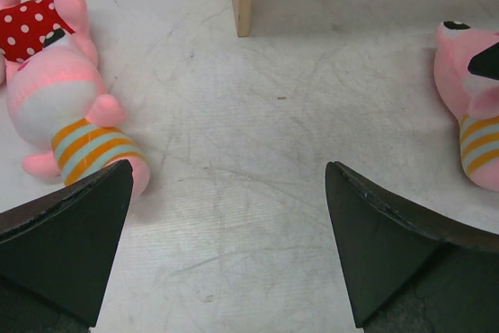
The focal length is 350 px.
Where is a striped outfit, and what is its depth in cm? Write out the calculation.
Pixel: (84, 148)
Edges: (56, 158), (126, 135)
Span in the image = sqrt((126 - 56)^2 + (158 - 135)^2) = 74 px
Real span ≈ 6.8 cm
Distance from the camera = focal length * real span / span in the image = 350 * 6.8 / 74 = 32.2 cm
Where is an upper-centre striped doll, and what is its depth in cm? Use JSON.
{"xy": [62, 110], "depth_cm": 32.0}
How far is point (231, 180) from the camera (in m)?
0.385
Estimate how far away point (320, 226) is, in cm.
36.9
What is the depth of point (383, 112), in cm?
42.0
